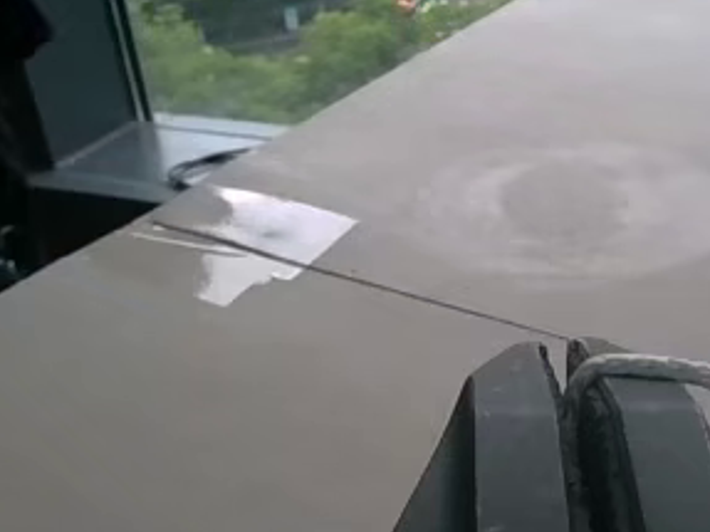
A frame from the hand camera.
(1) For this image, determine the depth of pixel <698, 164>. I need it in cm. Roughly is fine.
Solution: 39
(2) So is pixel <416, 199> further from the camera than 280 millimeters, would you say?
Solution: Yes
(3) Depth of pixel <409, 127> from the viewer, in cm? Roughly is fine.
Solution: 47
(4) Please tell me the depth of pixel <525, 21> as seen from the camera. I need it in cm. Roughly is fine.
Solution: 62
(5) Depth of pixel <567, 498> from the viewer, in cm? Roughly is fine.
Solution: 7
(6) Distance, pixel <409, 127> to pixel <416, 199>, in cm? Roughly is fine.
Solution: 8
